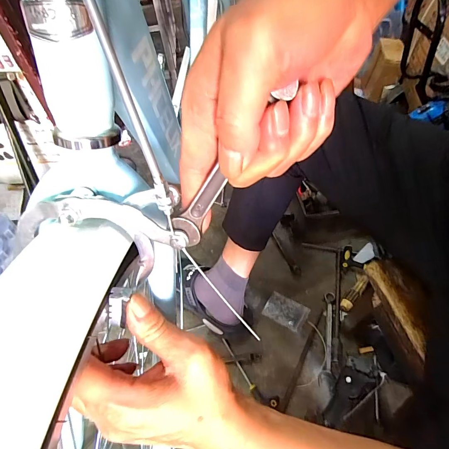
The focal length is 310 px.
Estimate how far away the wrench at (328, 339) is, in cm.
70.2
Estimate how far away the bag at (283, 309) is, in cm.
74.6
